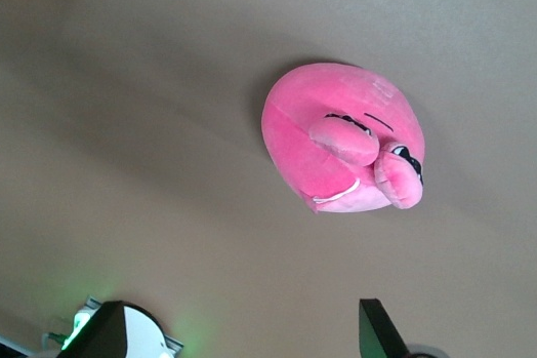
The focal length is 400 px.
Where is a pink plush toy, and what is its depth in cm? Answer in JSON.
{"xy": [342, 134], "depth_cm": 32.0}
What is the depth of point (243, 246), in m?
0.594
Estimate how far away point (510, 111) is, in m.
0.466
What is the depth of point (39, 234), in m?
0.643
